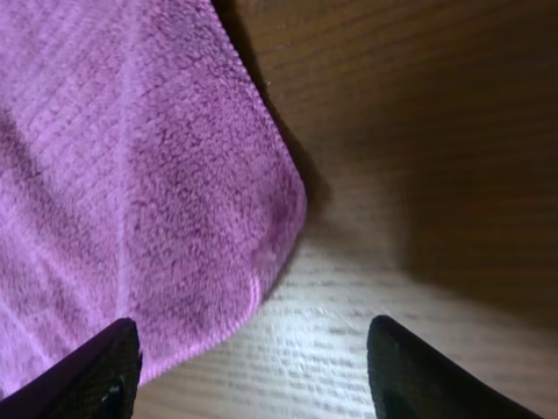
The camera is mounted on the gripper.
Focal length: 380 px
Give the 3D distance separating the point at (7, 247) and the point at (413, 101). ~8.0 inches
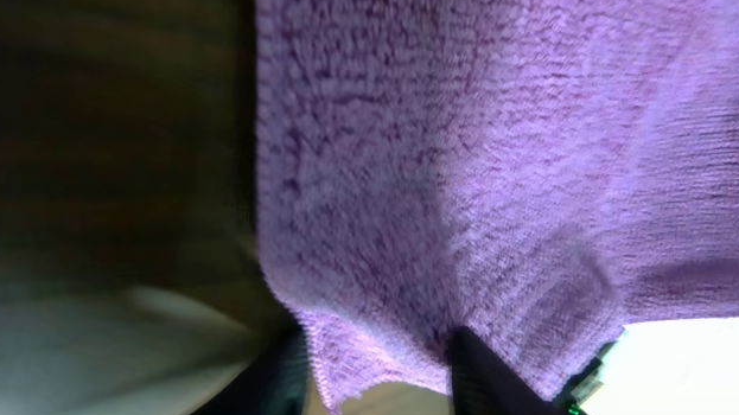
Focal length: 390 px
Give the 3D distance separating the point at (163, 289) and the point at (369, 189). ~1.6 inches
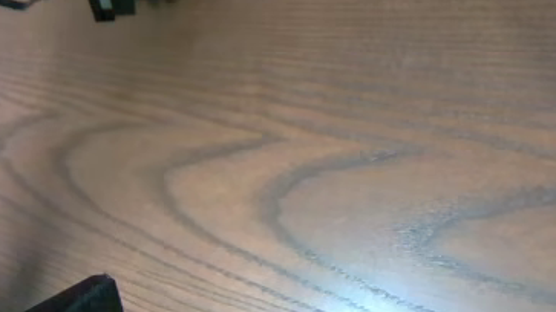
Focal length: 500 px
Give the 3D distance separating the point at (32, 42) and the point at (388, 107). ~13.6 inches
